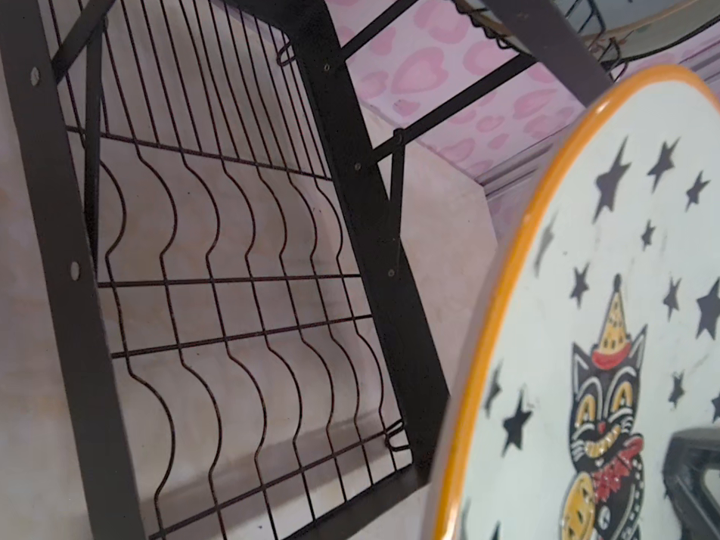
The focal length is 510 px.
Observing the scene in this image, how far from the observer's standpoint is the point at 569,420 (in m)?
0.14

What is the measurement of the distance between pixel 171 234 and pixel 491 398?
11.33 inches

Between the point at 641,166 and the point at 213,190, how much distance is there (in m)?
0.31

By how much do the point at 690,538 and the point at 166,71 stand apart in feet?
1.31

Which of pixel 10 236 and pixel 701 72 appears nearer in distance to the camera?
pixel 10 236

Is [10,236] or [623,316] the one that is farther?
[10,236]

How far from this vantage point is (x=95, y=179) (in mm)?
224

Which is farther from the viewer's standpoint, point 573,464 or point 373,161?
point 373,161

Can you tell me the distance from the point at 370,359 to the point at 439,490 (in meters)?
0.39

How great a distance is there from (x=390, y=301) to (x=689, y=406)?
0.27 m

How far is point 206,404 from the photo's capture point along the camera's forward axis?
313 millimetres

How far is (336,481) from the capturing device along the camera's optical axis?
1.240ft

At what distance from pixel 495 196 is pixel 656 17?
0.63 metres

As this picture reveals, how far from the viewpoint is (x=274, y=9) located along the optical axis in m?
0.47

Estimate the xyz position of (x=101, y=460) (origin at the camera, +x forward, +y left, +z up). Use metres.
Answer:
(0.209, 0.116, -0.080)

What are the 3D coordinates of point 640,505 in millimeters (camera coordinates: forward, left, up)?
(173, -92, -74)

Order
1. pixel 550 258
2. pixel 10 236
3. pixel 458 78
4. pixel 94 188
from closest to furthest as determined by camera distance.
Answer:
pixel 550 258 < pixel 94 188 < pixel 10 236 < pixel 458 78

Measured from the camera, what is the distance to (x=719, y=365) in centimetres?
20.7

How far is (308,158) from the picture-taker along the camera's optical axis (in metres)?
0.47

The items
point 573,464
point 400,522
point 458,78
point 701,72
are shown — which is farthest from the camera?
point 701,72

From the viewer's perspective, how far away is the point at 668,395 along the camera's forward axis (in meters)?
0.18

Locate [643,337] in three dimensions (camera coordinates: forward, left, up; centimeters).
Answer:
(16.5, -8.6, -2.0)

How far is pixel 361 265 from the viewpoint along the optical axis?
1.539 feet
